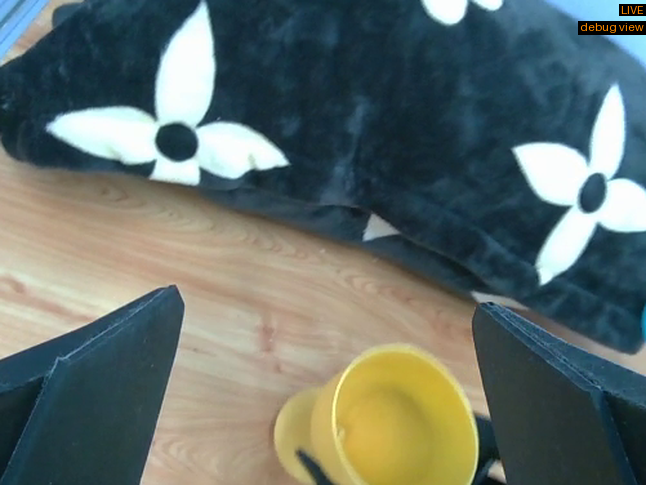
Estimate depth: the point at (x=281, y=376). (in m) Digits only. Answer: 0.459
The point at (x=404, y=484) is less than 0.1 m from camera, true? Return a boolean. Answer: False
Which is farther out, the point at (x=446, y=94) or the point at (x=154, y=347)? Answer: point at (x=446, y=94)
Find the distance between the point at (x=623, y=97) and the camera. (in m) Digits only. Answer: 0.449
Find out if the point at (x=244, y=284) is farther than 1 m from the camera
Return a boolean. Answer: False
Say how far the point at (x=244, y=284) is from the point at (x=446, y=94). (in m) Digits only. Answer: 0.250
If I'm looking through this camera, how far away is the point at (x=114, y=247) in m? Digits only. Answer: 0.449
